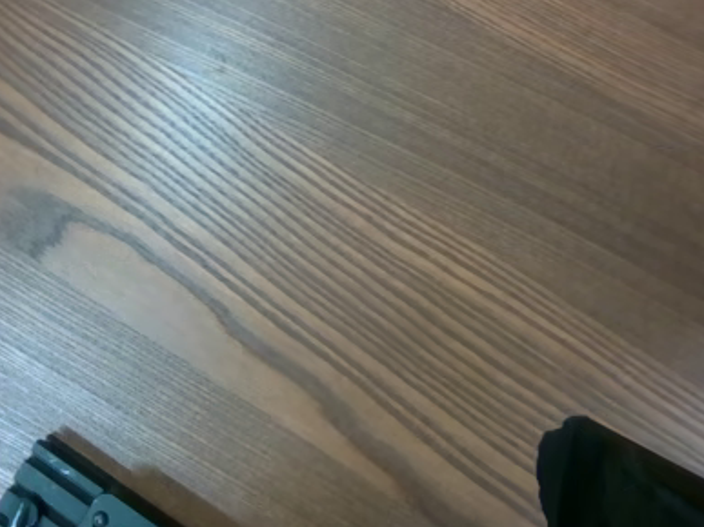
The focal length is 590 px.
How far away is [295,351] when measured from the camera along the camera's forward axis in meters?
0.35

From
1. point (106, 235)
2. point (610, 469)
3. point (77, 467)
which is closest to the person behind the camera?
point (610, 469)

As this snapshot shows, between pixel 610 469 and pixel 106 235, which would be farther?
pixel 106 235

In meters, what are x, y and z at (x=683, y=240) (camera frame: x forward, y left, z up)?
(0.366, -0.189, 0.014)

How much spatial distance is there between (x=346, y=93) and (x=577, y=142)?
0.14 metres

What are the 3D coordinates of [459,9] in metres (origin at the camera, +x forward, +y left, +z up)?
(0.371, -0.065, 0.158)

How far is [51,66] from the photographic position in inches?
14.20

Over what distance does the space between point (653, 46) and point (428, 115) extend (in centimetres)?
13.9

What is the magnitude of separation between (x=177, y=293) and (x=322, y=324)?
0.299ft

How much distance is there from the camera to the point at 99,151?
1.175ft

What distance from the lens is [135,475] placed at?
348 millimetres

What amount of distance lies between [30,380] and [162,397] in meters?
0.09

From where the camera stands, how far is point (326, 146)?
14.30 inches

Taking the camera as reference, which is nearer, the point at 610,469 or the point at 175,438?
the point at 610,469

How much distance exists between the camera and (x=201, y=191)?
0.36 meters

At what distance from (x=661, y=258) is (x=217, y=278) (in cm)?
26.0

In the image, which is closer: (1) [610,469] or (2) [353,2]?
(1) [610,469]

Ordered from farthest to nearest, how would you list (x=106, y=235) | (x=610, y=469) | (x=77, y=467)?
(x=106, y=235), (x=77, y=467), (x=610, y=469)

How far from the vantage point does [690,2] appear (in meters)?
0.38

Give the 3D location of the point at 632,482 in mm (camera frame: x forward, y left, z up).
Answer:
(83, -36, -28)

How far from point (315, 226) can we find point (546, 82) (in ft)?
0.54

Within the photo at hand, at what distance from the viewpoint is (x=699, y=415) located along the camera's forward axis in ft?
1.18

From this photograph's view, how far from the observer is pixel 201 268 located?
0.36m
